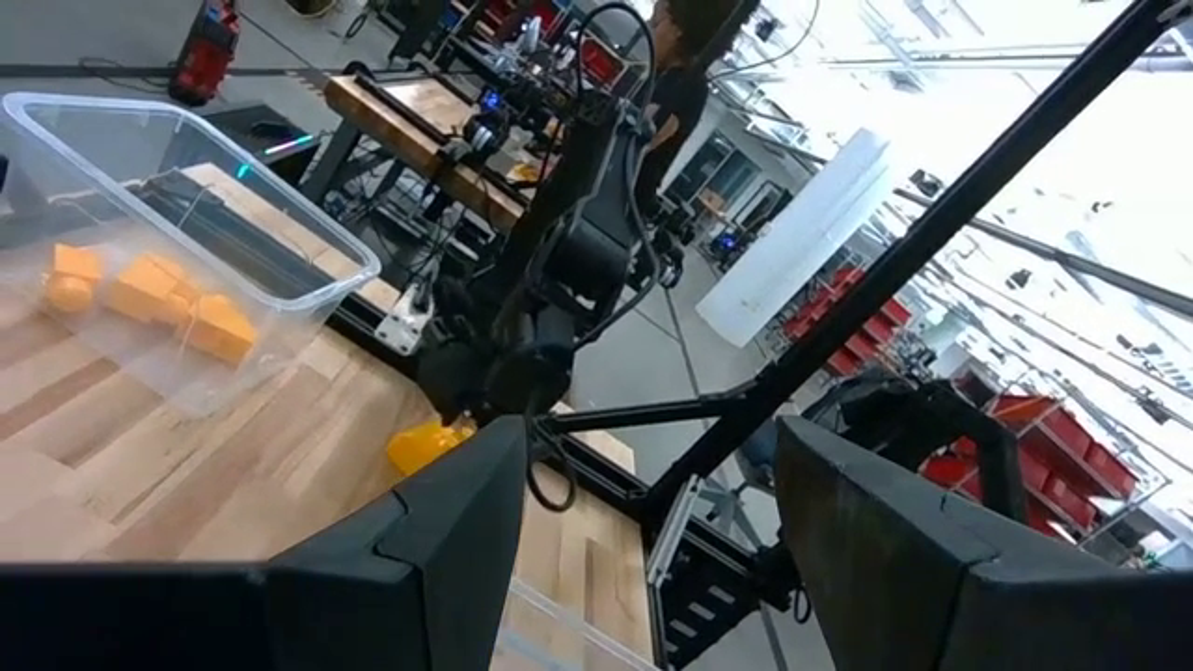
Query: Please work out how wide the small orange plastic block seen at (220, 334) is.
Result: 5.1 centimetres
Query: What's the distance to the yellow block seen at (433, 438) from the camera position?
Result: 62.8 centimetres
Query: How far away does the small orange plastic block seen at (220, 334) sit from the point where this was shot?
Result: 46.9 centimetres
